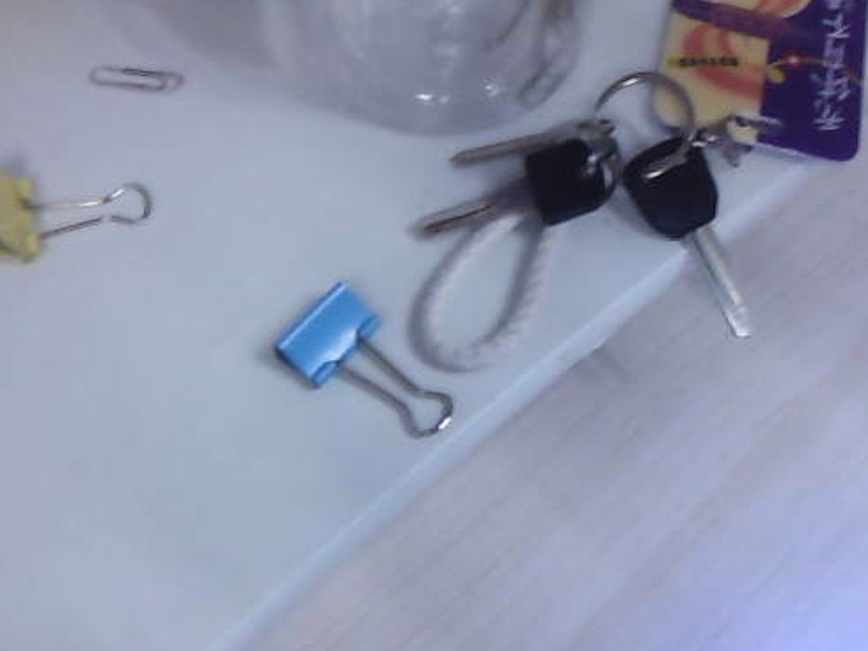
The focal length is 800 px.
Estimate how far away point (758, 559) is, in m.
0.275
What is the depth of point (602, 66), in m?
0.266
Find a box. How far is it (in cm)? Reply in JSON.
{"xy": [421, 61], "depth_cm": 25.8}
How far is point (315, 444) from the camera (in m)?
0.211
